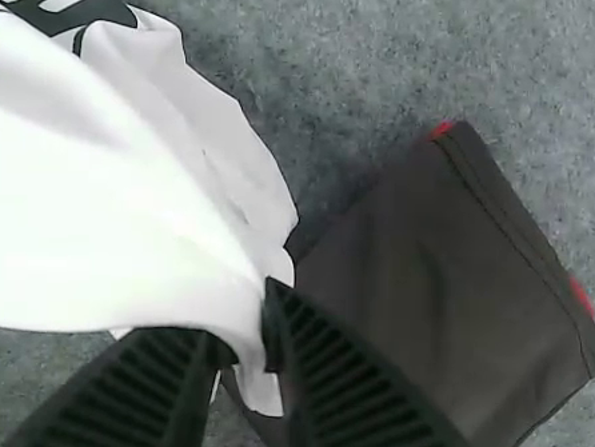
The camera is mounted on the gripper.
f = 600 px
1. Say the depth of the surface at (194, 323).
4.6 inches.
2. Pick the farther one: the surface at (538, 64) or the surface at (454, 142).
The surface at (538, 64).
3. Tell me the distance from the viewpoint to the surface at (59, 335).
10.7 inches.
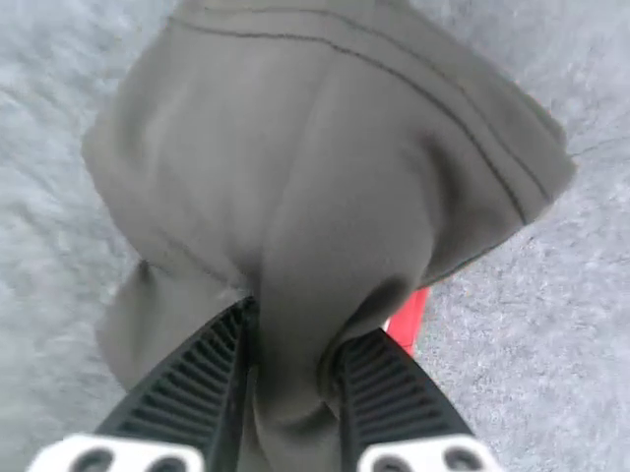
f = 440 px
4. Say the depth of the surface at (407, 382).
3.8 inches.
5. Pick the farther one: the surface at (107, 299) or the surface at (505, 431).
The surface at (505, 431).
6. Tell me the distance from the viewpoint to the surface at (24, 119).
7.9 inches.
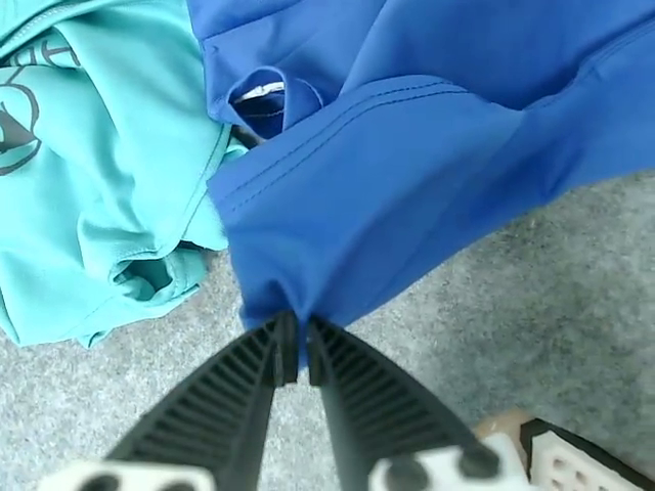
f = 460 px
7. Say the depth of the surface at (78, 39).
8.1 inches.
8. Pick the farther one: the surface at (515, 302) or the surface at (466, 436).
The surface at (515, 302).
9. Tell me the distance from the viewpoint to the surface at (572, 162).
7.3 inches.
